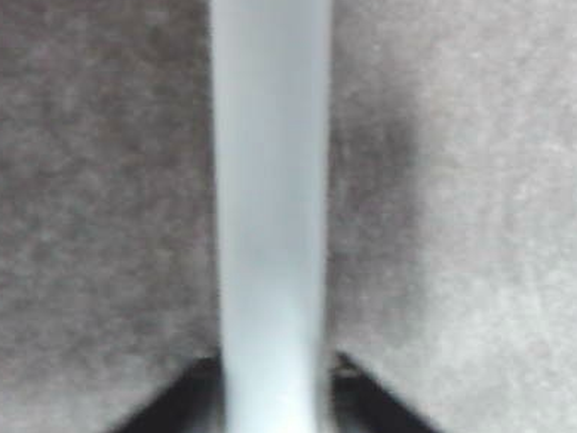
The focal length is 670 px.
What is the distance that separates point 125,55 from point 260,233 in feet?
0.141

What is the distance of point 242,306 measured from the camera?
113 millimetres

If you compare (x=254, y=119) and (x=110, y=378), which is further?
(x=110, y=378)

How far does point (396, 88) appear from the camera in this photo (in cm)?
13.8

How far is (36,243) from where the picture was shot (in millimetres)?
123

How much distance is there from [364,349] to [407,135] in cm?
4.6

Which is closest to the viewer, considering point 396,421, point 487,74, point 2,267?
point 396,421

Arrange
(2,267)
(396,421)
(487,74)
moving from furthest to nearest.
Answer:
(487,74) → (2,267) → (396,421)

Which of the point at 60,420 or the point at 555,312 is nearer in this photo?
the point at 60,420

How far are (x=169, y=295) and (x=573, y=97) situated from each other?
0.096 meters

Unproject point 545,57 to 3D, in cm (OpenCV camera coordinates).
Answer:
(5.4, -3.4, 14.6)

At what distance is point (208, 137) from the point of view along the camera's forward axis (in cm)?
12.8

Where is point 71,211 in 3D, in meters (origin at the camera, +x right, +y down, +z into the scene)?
(-0.040, -0.001, 0.124)

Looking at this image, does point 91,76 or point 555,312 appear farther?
point 555,312

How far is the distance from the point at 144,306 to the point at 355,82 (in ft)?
0.199

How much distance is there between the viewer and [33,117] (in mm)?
121

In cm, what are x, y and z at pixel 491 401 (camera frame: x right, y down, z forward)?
(4.6, 4.2, 15.2)

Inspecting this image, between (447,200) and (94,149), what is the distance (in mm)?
73

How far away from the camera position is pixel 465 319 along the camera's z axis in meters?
0.148

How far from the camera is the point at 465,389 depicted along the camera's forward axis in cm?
15.0

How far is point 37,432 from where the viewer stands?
0.127 m

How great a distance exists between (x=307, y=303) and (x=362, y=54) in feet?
0.176

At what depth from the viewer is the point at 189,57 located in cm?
12.6
